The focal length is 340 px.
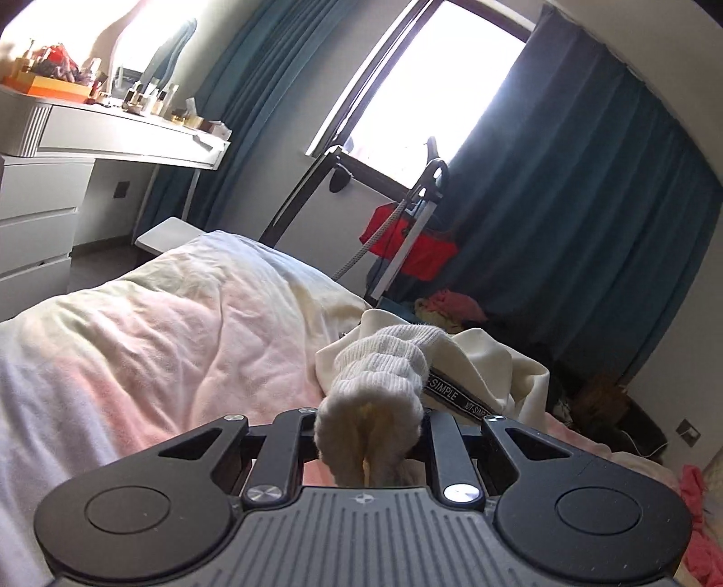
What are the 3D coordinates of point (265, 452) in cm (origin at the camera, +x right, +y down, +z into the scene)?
(-2.5, 3.5, 7.7)

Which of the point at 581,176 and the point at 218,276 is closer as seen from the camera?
the point at 218,276

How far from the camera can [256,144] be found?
166.5 centimetres

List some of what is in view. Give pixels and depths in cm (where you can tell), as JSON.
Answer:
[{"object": "red bag", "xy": [428, 257], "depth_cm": 132.5}, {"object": "ribbed cuff", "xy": [384, 375]}, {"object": "cream sweatshirt", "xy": [478, 356]}, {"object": "bed", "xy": [158, 334], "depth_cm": 28.3}, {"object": "black lettered strap", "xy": [457, 395]}, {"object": "white dresser", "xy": [54, 180]}]

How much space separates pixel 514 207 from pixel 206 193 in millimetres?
1648

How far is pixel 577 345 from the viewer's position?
1.706 metres

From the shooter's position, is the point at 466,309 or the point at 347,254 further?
the point at 347,254

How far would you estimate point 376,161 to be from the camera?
1.759 metres

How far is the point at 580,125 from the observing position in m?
1.336

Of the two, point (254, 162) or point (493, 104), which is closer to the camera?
point (493, 104)

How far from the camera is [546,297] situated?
1.654m

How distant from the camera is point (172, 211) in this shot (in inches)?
63.51

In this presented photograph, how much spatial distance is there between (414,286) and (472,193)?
553mm

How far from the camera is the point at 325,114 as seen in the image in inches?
63.60

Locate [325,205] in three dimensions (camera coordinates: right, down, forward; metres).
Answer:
(-0.209, -0.573, 1.720)

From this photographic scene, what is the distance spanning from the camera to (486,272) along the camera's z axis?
1.668 metres

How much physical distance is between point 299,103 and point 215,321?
171.7 cm

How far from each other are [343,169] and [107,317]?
162.2cm
